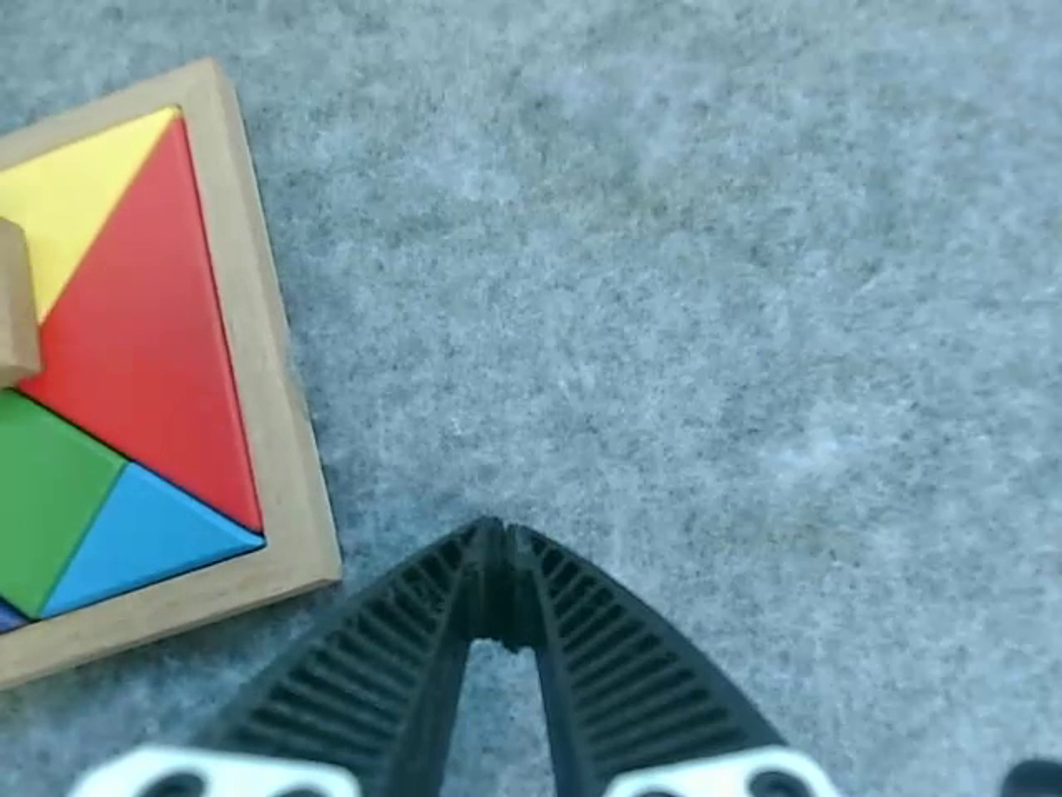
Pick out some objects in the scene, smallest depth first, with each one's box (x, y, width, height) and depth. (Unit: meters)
black object: [199, 518, 584, 279], 0.089 m
wooden block: [0, 60, 340, 627], 0.142 m
wooden block: [41, 463, 223, 155], 0.146 m
wooden block: [0, 601, 27, 33], 0.147 m
wooden tangram puzzle: [0, 60, 339, 626], 0.148 m
wooden block: [0, 390, 124, 228], 0.151 m
wooden block: [0, 219, 40, 170], 0.155 m
wooden block: [18, 118, 244, 413], 0.155 m
wooden block: [0, 108, 178, 214], 0.168 m

